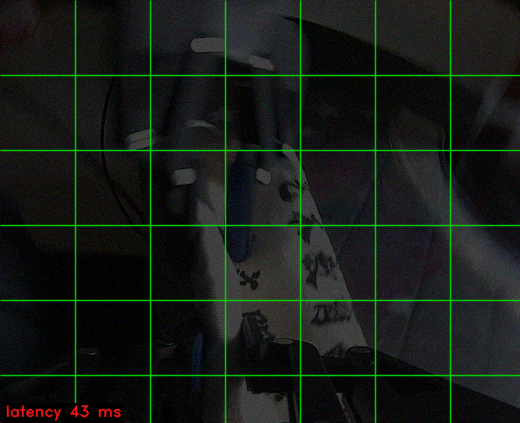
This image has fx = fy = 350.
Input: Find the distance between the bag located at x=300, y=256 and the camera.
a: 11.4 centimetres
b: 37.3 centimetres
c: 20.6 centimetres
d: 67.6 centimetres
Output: c
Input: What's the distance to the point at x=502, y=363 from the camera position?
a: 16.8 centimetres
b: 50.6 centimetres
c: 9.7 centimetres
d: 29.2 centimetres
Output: a
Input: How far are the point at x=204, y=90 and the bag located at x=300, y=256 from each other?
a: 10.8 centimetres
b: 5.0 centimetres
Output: a
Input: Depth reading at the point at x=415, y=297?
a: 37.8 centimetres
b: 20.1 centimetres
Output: b
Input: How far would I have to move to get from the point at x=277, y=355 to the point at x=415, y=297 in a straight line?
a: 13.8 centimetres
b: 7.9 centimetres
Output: a
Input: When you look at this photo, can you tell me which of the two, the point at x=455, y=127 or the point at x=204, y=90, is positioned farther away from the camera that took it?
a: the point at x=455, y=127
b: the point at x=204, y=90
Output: a
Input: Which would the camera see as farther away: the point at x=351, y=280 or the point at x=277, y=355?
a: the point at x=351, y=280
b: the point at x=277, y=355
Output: a
